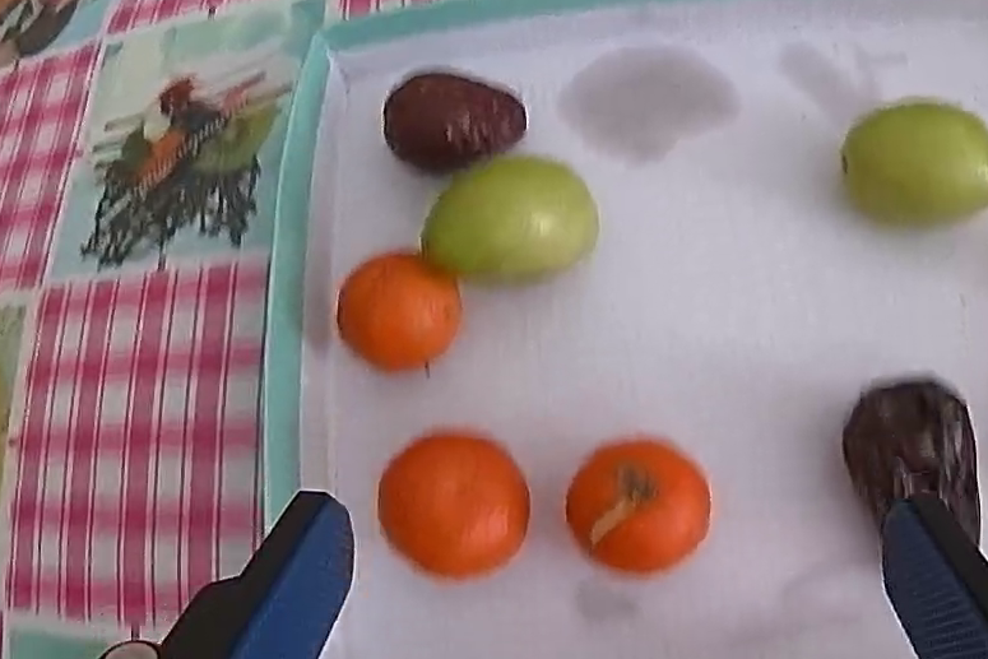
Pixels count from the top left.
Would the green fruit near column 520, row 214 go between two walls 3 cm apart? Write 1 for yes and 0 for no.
0

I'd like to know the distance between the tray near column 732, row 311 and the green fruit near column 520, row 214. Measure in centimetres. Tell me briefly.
Looks like 7.1 cm.

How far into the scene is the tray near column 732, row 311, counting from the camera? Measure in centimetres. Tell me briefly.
Approximately 23.3 cm.

